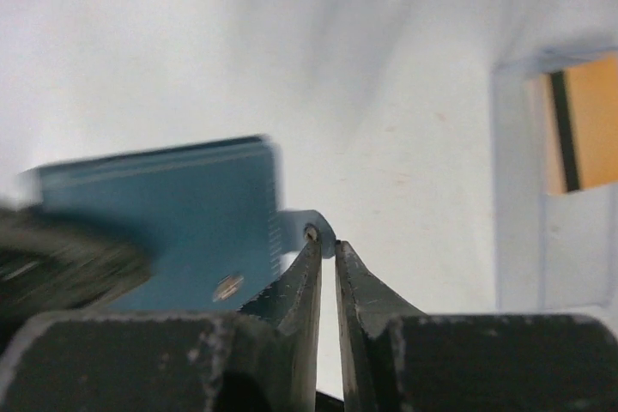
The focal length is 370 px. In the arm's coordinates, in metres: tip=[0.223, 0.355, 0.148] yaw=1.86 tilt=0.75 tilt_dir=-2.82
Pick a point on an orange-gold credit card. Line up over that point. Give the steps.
Orange-gold credit card: pixel (587, 124)
Going straight down, the gripper lands at: (333, 205)
Error right in the image ≈ 0.176 m
Error up in the image ≈ 0.059 m
Image right, in the arm's axes = (cos(yaw), sin(yaw)) = (cos(1.86), sin(1.86)) = (-0.285, 0.958)
Image up, in the arm's axes = (-sin(yaw), cos(yaw)) = (-0.958, -0.285)
Move = error right × image right + error up × image up = 0.176 × (-0.285, 0.958) + 0.059 × (-0.958, -0.285) = (-0.107, 0.152) m
Goal = tip + move = (0.223, 0.355) + (-0.107, 0.152) = (0.116, 0.507) m
Distance to move = √((-0.107)² + 0.152²) = 0.186 m
Lined up already (within 0.02 m)? 0.186 ≥ 0.02, so no
